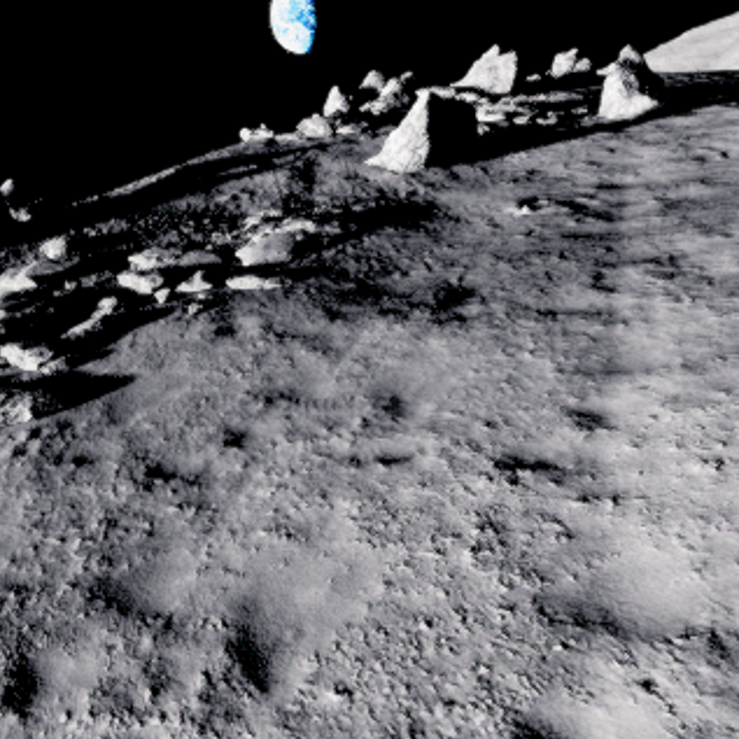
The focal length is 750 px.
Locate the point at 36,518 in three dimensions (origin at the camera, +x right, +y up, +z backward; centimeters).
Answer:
(-383, -171, -809)

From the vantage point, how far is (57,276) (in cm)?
1690

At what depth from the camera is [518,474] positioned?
699 centimetres

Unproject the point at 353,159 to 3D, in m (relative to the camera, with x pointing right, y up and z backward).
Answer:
(-0.64, 6.54, -24.99)

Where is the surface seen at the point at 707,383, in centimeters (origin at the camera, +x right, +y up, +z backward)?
(327, -19, -769)

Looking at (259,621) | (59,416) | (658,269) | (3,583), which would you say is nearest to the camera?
(259,621)

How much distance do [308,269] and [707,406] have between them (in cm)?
971

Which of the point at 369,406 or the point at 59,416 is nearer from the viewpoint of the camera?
the point at 369,406

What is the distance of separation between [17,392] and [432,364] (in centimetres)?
638

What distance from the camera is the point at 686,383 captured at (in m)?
7.83

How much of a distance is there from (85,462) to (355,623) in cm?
515

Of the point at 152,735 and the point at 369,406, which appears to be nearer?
the point at 152,735

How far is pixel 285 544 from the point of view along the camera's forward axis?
6.78m

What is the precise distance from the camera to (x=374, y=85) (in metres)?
53.2

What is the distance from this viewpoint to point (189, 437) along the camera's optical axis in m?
9.40

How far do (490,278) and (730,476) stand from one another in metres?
7.30

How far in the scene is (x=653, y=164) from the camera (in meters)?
19.0

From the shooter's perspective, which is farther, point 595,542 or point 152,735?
point 595,542

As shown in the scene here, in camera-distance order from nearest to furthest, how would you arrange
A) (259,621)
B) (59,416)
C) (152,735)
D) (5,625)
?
(152,735)
(259,621)
(5,625)
(59,416)

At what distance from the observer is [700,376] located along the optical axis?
7.88 m

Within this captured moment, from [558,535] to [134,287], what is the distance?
12.2 metres

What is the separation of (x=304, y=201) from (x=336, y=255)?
5.44m

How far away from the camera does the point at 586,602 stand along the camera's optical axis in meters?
5.22
